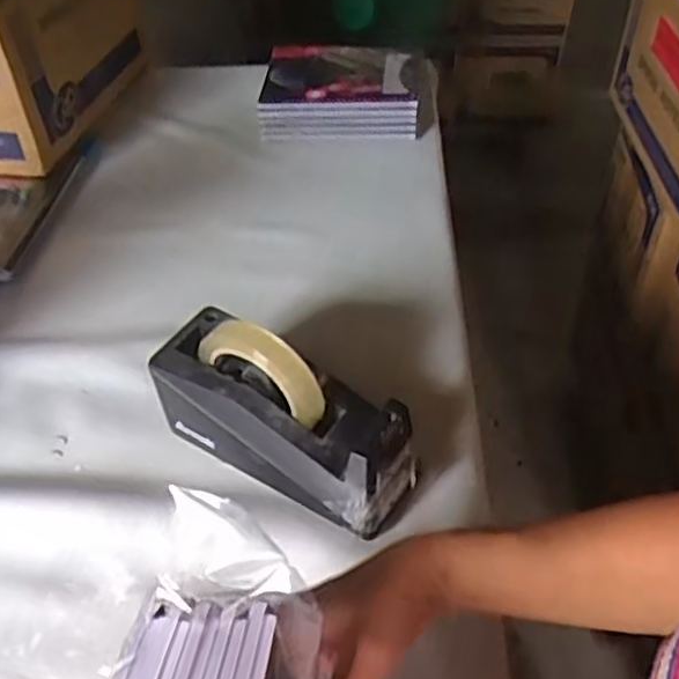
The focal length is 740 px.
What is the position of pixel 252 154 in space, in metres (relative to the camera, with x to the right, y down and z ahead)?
(-0.108, -0.229, 0.908)

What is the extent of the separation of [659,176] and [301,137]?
510 millimetres

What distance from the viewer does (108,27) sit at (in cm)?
93.3

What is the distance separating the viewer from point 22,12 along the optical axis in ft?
2.594

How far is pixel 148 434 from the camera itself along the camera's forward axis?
0.622 m

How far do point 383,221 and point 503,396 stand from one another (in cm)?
90.3

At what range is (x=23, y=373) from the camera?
677 millimetres

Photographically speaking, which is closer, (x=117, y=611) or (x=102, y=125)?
(x=117, y=611)

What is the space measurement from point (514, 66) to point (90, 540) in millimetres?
1992

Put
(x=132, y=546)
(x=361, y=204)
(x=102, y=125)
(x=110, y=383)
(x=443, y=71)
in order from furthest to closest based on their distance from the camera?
(x=443, y=71) > (x=102, y=125) > (x=361, y=204) > (x=110, y=383) > (x=132, y=546)

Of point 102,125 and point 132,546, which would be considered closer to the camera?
point 132,546

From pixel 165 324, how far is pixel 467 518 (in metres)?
0.341

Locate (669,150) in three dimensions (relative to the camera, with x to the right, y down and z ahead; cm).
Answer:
(45.2, -25.9, 101.2)

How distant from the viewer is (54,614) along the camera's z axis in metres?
0.522

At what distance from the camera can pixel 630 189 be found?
115.9 cm

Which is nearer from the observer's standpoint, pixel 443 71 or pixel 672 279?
pixel 672 279

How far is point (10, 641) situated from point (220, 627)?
0.919 ft

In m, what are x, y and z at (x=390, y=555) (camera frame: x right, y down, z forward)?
(0.027, 0.114, 0.393)

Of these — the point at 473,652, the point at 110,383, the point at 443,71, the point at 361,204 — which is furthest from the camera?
the point at 443,71

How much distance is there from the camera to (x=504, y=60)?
211.8 centimetres

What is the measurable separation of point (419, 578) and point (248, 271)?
1.481ft

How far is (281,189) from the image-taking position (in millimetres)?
849

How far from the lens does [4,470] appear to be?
1.997ft
